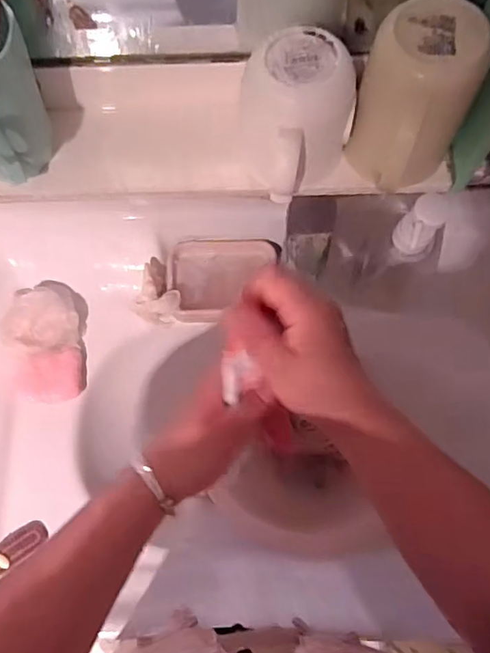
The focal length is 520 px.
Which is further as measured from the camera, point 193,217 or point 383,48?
point 193,217

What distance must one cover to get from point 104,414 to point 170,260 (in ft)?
0.674

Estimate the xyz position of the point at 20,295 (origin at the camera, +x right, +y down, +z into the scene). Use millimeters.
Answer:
(-275, -37, 628)

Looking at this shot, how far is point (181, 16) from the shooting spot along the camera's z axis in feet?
2.800

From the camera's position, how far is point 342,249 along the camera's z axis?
2.191 ft

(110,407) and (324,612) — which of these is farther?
(110,407)

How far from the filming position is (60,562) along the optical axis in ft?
1.007

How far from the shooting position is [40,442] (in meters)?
0.589

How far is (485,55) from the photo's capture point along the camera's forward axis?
0.369 m

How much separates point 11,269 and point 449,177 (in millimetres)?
499

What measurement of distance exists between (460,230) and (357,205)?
12.4 centimetres

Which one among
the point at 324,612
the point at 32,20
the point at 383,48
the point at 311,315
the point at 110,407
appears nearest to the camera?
the point at 311,315

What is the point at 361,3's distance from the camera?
0.451m

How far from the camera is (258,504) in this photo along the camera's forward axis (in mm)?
674

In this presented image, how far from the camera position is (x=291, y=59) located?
38.7cm

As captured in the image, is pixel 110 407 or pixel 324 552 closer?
pixel 324 552

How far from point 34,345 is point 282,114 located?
0.381 m

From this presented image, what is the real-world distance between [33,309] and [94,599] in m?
0.387

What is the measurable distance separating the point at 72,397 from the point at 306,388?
1.215 feet

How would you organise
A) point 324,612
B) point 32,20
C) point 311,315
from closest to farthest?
point 311,315 → point 32,20 → point 324,612

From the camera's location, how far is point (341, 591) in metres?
0.531

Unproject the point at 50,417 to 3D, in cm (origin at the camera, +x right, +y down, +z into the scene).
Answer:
(-23.0, 10.8, 59.6)

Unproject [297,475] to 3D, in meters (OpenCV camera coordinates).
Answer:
(0.065, 0.189, 0.653)
